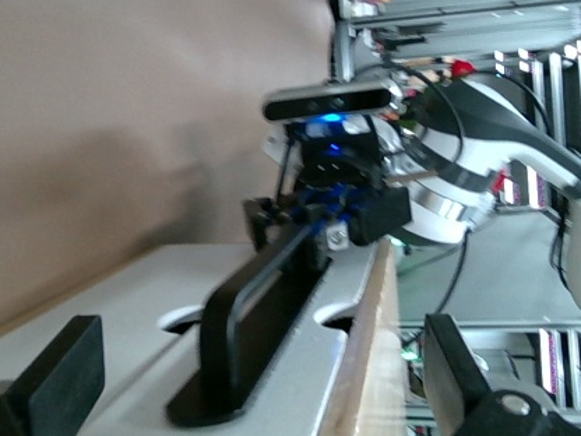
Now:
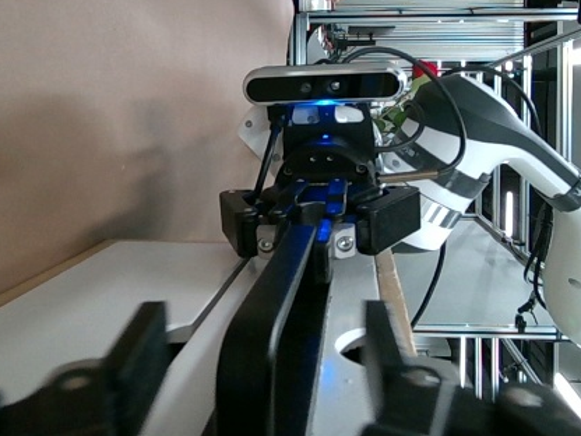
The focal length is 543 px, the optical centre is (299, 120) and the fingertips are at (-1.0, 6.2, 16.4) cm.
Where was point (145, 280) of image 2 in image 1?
[182, 275]
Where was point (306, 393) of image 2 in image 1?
[275, 345]
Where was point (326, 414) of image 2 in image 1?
[289, 359]
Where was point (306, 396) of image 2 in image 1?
[274, 347]
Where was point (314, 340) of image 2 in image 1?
[296, 311]
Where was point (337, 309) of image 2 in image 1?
[327, 290]
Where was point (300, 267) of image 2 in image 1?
[281, 255]
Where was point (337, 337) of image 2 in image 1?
[317, 309]
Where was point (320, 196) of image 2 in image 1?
[324, 199]
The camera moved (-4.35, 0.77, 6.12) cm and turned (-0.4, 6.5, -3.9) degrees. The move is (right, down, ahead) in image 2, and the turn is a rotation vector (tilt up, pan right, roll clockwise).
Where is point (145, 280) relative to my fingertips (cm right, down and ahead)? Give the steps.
Same point in image 1: (182, 275)
Lens distortion: small
Corrected for the turn = (182, 275) rotated by (0.4, -6.5, 3.9) degrees = (105, 265)
Shift in x = 105 - 145 = -40 px
Pixels from centre = 105 - 299 = -194 px
Depth = (focal length * move right - pixels from centre * move ahead) / shift = (543 * (-4.35) - (-194) * 6.12) / (-40) = (-2362.05 - (-1187.28)) / (-40) = -1174.77 / (-40) = 29.4 cm
Right of the camera = (x - centre x) * depth / focal length = (145 - 299) * 29.4 / 543 = -8.3 cm
Down from the camera = (y - centre y) * depth / focal length = (280 - 120) * 29.4 / 543 = 8.7 cm
From the fingertips = (right, down, depth) - fingertips = (-8.3, 8.7, 29.4) - (-1.0, 6.2, 16.4) = (-7.3, 2.5, 13.0) cm
If I closed now, would that point be between the fingertips? no
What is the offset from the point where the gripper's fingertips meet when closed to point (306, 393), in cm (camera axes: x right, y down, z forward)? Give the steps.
Same point in image 1: (275, 345)
Lens distortion: small
Corrected for the turn = (275, 345) rotated by (0.4, -6.5, 3.9) degrees = (198, 339)
Shift in x = 198 - 306 = -108 px
Pixels from centre = 198 - 299 = -101 px
Depth = (focal length * move right - pixels from centre * move ahead) / shift = (543 * (-4.35) - (-101) * 6.12) / (-108) = (-2362.05 - (-618.12)) / (-108) = -1743.93 / (-108) = 16.1 cm
Right of the camera = (x - centre x) * depth / focal length = (306 - 299) * 16.1 / 543 = 0.2 cm
Down from the camera = (y - centre y) * depth / focal length = (393 - 120) * 16.1 / 543 = 8.1 cm
From the fingertips = (right, down, depth) - fingertips = (0.2, 8.1, 16.1) - (-1.0, 6.2, 16.4) = (1.2, 1.9, -0.3) cm
If I closed now, would that point be between the fingertips? no
